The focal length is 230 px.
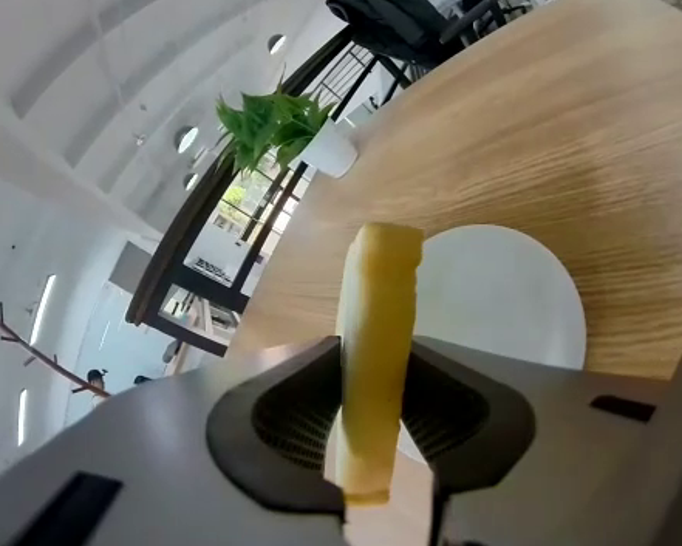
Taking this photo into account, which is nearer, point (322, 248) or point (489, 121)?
point (489, 121)

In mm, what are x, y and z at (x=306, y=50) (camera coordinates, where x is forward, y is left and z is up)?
(4453, 1084, 5777)

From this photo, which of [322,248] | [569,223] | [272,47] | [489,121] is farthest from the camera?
[272,47]

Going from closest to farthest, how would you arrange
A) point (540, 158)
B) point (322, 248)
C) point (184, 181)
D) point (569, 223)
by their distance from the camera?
point (569, 223) → point (540, 158) → point (322, 248) → point (184, 181)

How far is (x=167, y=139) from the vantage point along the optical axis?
4792 millimetres

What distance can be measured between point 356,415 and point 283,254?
18.88 inches

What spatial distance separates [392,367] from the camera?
8.1cm

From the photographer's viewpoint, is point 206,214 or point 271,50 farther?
point 271,50

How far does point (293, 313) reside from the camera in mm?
366

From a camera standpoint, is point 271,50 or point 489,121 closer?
point 489,121

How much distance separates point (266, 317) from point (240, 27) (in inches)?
272.08

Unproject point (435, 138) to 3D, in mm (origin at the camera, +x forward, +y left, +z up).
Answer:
(252, -121, 172)

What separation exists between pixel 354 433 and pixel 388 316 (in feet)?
0.18

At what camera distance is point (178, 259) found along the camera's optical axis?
60.3cm

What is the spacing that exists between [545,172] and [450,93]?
24.5 cm

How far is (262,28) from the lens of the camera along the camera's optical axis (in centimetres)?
394.5

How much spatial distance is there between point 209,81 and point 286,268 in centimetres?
702.6

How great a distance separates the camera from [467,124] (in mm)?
210

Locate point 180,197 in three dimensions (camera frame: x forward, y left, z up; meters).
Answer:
(5.925, 4.726, 1.996)

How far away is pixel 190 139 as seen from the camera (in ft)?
11.15

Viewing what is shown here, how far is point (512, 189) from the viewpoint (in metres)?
0.14

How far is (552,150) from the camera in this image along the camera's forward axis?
0.12m

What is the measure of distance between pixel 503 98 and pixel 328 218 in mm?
330
